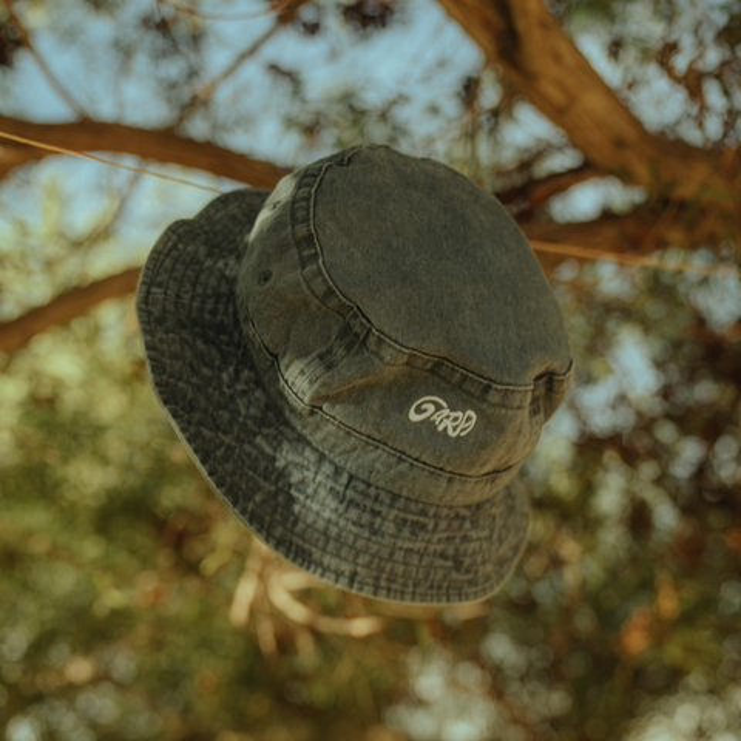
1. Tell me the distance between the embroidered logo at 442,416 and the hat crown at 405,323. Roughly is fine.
59 mm
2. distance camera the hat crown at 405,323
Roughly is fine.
553 mm
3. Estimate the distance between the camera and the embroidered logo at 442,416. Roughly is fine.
572 mm
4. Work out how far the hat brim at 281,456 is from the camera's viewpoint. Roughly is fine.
603 mm
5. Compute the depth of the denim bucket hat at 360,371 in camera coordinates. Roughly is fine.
554 mm
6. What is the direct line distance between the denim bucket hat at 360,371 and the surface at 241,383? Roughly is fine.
91 mm
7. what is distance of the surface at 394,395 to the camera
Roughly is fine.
570 mm
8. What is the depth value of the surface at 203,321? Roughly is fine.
624 mm
